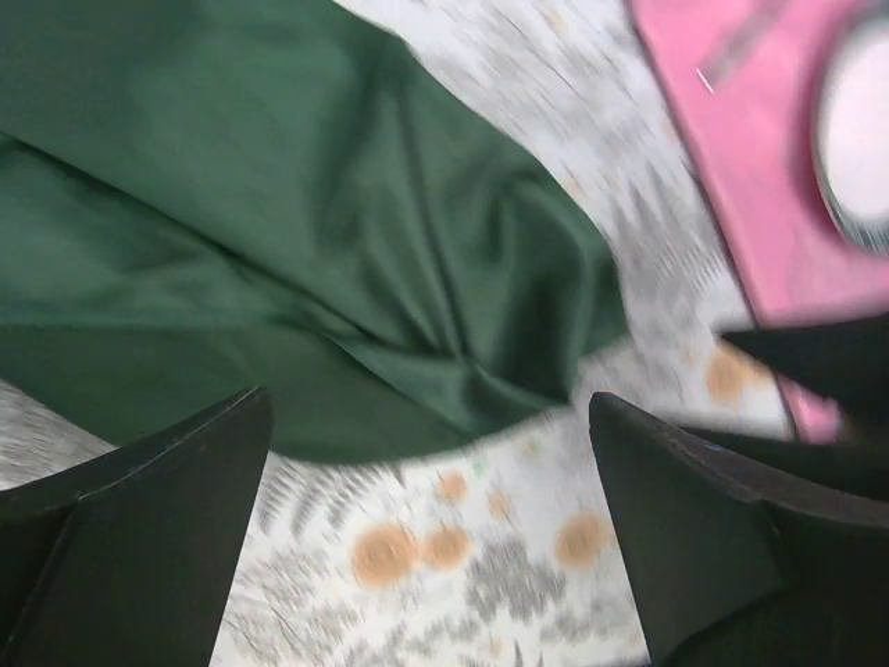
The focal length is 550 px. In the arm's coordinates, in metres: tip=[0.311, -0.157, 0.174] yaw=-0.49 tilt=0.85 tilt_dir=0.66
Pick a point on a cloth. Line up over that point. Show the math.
Cloth: pixel (254, 200)
Going straight down, the gripper lands at: (310, 340)
Error right in the image ≈ -0.026 m
Error up in the image ≈ 0.072 m
Image right, in the arm's axes = (cos(yaw), sin(yaw)) = (cos(-0.49), sin(-0.49)) = (0.882, -0.471)
Image up, in the arm's axes = (-sin(yaw), cos(yaw)) = (0.471, 0.882)
Move = error right × image right + error up × image up = -0.026 × (0.882, -0.471) + 0.072 × (0.471, 0.882) = (0.011, 0.076) m
Target = tip + move = (0.311, -0.157) + (0.011, 0.076) = (0.322, -0.081) m
Distance to move = √(0.011² + 0.076²) = 0.077 m
Lined up to begin with (within 0.02 m)? 0.077 ≥ 0.02, so no
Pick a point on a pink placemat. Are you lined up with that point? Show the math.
Pink placemat: pixel (748, 131)
Going straight down, the gripper lands at: (310, 340)
Error right in the image ≈ 0.308 m
Error up in the image ≈ 0.137 m
Image right, in the arm's axes = (cos(yaw), sin(yaw)) = (cos(-0.49), sin(-0.49)) = (0.882, -0.471)
Image up, in the arm's axes = (-sin(yaw), cos(yaw)) = (0.471, 0.882)
Move = error right × image right + error up × image up = 0.308 × (0.882, -0.471) + 0.137 × (0.471, 0.882) = (0.336, -0.024) m
Target = tip + move = (0.311, -0.157) + (0.336, -0.024) = (0.647, -0.181) m
Distance to move = √(0.336² + (-0.024)²) = 0.337 m
Lined up (within 0.02 m)? 0.337 ≥ 0.02, so no
